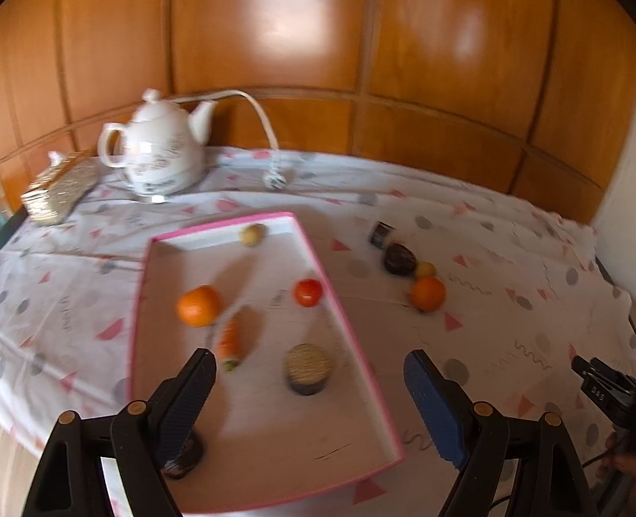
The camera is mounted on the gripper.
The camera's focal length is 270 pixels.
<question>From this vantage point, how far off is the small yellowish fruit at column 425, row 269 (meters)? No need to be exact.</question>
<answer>0.31</answer>
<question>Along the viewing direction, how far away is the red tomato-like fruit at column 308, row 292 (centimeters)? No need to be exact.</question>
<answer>26</answer>
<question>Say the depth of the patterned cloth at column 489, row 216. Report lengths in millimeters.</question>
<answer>421</answer>
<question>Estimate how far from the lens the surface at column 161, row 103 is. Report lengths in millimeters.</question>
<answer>351</answer>
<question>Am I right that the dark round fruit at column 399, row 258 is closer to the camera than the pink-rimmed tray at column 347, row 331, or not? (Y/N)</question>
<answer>N.</answer>
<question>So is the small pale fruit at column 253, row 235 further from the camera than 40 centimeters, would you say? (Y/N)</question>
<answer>N.</answer>
